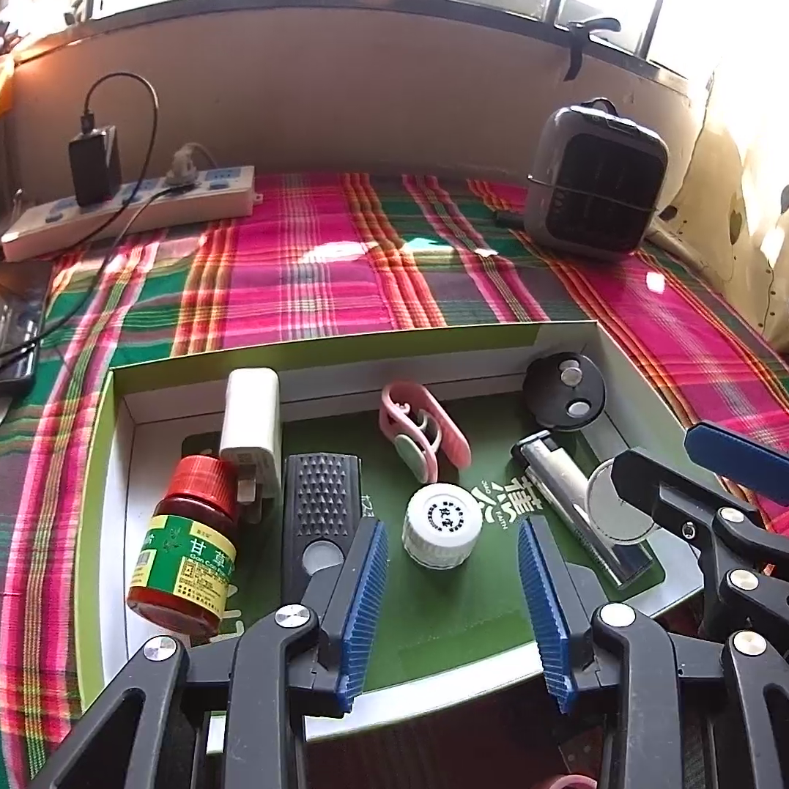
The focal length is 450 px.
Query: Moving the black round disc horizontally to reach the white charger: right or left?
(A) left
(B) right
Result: (A) left
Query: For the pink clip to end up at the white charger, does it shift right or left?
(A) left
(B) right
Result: (A) left
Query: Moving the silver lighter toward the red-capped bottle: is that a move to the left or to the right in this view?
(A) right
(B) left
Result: (B) left
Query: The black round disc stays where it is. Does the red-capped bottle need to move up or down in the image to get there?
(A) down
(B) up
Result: (B) up
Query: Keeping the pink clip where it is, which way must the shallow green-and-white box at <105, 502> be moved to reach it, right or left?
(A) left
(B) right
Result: (B) right
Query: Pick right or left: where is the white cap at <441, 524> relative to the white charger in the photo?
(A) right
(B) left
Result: (A) right
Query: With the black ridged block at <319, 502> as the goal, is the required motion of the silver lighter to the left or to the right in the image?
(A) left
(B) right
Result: (A) left
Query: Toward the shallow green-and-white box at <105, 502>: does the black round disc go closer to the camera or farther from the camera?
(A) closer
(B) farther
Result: (A) closer
